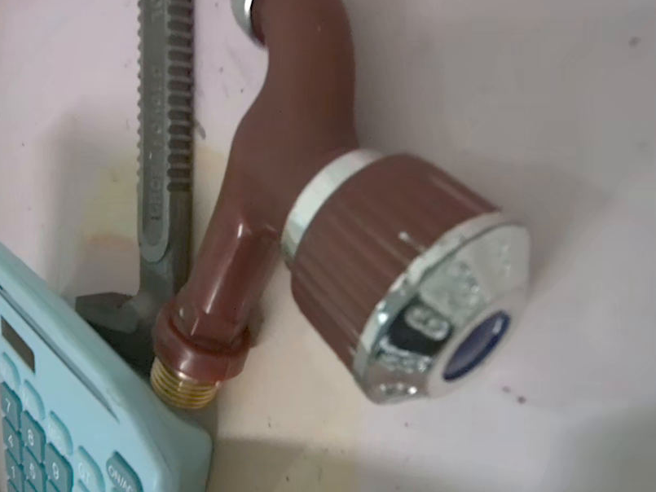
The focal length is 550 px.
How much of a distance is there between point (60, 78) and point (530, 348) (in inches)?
7.82

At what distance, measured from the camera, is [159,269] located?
0.167 m

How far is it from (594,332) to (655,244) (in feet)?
0.056

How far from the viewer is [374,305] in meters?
0.087

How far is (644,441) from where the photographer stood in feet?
0.336

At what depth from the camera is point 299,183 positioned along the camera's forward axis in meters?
0.109

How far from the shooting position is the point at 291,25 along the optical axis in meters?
0.118

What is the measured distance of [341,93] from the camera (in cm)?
11.6

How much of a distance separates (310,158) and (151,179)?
7.9 cm

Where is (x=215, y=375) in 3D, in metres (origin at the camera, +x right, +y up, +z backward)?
(-0.031, -0.032, -0.142)

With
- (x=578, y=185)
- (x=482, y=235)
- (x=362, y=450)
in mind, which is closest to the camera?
(x=482, y=235)

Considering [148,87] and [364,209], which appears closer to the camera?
[364,209]

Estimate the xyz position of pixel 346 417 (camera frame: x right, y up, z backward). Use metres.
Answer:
(0.004, -0.041, -0.139)

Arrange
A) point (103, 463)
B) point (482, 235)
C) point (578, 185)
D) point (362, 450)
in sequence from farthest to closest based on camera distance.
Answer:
point (103, 463) > point (362, 450) > point (578, 185) > point (482, 235)

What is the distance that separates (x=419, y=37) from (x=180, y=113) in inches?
3.04

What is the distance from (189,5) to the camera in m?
0.164

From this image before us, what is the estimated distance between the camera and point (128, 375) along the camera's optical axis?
0.427 ft

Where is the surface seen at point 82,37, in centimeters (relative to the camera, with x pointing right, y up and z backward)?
(-9.5, 7.4, -20.5)

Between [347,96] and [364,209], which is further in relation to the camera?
[347,96]

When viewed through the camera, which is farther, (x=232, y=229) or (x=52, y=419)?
(x=52, y=419)

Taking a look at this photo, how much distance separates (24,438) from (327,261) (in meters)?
0.177

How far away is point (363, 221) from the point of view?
0.093 m

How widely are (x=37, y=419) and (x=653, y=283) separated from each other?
0.644 ft
